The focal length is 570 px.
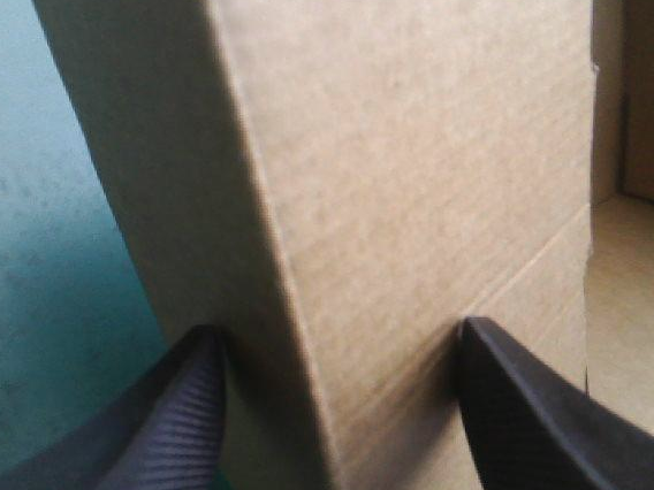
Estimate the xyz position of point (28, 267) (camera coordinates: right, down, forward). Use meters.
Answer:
(-0.167, 0.012, 0.326)

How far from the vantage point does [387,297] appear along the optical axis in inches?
4.02

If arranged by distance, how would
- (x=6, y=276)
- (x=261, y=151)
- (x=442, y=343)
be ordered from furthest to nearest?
(x=6, y=276)
(x=442, y=343)
(x=261, y=151)

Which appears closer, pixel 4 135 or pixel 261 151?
pixel 261 151

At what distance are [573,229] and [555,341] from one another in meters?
0.034

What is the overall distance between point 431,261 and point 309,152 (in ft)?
0.132

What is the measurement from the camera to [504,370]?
93mm

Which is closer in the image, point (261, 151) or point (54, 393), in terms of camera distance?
point (261, 151)

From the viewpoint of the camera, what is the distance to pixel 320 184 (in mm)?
85

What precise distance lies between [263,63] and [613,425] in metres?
0.067

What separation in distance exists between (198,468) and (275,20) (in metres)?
0.076

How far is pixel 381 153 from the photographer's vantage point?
3.67 inches

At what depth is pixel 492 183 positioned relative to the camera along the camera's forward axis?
0.122 metres

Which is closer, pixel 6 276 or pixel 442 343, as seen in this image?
pixel 442 343

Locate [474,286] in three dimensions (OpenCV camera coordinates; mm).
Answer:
(32, 9, 125)

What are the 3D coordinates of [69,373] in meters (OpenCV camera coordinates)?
(-0.143, 0.071, 0.326)

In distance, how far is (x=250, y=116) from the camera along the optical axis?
0.073 m

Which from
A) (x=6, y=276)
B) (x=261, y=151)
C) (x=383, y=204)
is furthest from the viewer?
(x=6, y=276)

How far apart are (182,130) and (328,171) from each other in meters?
0.025

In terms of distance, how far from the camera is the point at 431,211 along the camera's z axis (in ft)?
0.351

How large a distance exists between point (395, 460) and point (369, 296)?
38 mm

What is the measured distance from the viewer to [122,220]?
15.5 cm

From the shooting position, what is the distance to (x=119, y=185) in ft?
0.464
